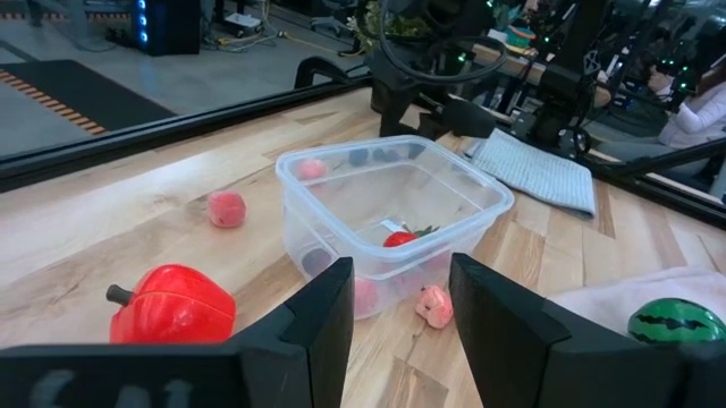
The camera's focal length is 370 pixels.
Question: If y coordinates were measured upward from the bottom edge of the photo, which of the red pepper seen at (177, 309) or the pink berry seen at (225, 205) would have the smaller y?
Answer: The red pepper.

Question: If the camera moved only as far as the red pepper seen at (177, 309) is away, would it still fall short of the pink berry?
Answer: Yes.

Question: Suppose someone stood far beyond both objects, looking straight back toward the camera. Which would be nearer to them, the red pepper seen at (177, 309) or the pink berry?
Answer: The pink berry.

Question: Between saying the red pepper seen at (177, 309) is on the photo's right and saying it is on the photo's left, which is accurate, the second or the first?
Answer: The second.

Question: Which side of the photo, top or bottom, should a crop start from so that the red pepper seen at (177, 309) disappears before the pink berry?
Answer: Bottom.

